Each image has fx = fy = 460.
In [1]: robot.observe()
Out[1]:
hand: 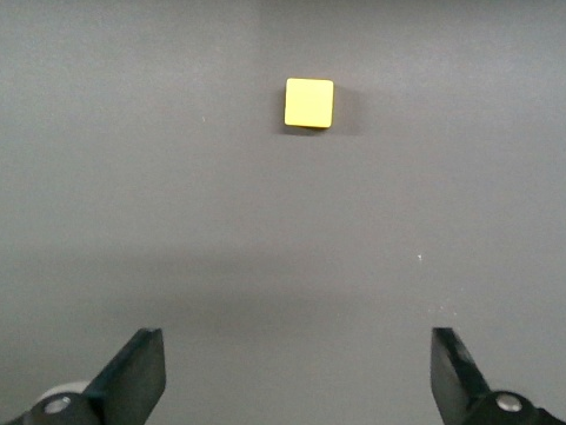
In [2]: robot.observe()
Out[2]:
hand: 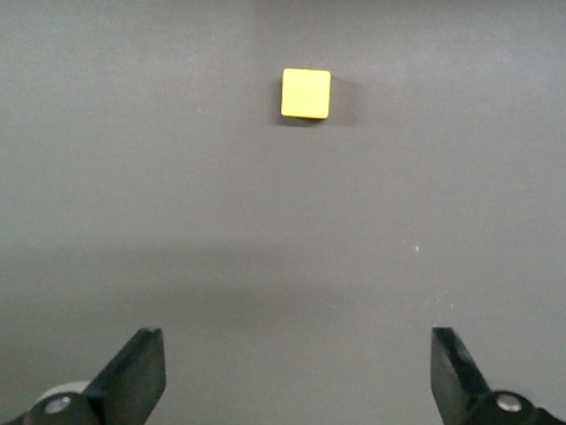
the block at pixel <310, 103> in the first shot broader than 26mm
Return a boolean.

True

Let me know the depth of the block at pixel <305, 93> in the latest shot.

About 487mm.

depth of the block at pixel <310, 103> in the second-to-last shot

About 492mm.

